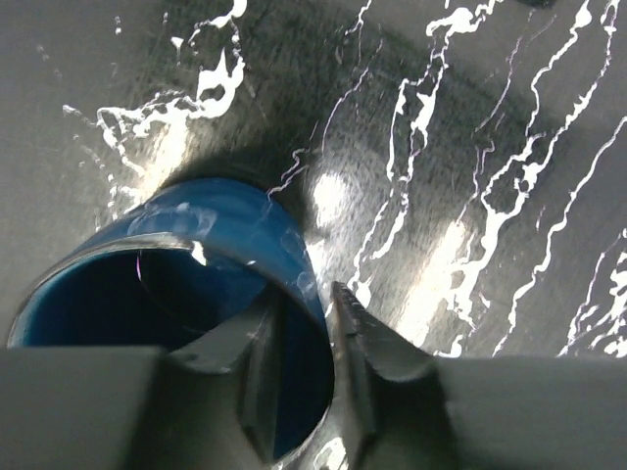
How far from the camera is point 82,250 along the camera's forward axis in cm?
9.7

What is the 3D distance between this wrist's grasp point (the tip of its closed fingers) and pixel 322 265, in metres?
0.04

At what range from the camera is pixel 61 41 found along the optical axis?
0.15 meters

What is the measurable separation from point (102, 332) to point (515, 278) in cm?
20.2

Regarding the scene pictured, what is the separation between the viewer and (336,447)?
238 millimetres

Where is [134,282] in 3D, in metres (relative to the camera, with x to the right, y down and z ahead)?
(-0.079, 0.019, 0.167)

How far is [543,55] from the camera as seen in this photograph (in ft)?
0.56

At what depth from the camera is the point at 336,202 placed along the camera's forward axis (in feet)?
0.60

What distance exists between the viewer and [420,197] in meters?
0.19

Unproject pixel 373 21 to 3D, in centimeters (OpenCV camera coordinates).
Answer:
(2.4, -9.0, 15.6)

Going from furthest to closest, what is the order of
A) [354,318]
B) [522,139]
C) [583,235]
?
[583,235]
[522,139]
[354,318]

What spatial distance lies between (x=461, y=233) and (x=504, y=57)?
8.3cm

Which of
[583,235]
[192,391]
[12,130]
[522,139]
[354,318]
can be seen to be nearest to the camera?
[192,391]

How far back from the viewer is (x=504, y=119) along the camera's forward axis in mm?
178

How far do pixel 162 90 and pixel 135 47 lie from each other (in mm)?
18

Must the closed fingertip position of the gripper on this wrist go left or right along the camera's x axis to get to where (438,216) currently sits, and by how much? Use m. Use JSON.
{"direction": "right", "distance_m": 0.064}

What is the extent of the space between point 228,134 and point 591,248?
0.20 m

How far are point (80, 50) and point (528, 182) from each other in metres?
0.21

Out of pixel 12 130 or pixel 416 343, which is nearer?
pixel 12 130

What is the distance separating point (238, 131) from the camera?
0.543 feet

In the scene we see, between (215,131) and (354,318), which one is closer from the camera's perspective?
(354,318)

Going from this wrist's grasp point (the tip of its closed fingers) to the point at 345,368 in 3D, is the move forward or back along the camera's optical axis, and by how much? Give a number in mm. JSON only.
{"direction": "back", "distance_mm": 38}

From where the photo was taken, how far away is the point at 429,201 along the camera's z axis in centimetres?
18.8

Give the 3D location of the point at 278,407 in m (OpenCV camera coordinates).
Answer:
(-0.013, 0.059, 0.133)

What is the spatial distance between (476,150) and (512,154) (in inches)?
0.76

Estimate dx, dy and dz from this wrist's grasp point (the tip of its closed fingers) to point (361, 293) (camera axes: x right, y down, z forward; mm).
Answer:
(26, 9, 52)

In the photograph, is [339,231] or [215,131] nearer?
[215,131]
